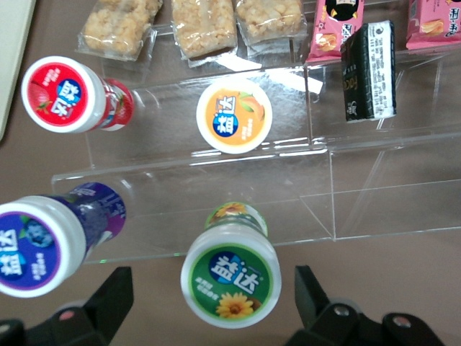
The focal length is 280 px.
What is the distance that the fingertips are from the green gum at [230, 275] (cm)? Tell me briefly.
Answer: roughly 1.2 cm
